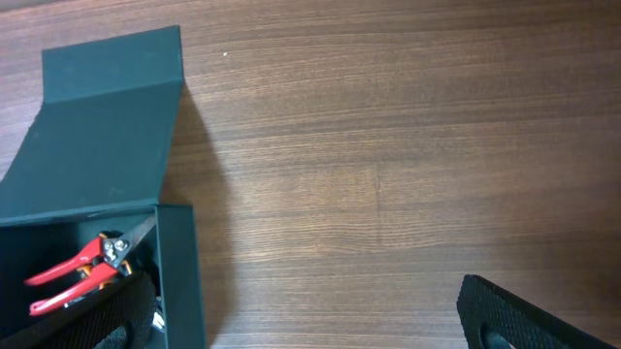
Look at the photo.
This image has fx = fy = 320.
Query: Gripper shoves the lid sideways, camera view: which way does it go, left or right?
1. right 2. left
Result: 2
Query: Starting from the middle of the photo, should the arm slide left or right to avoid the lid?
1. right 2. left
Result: 1
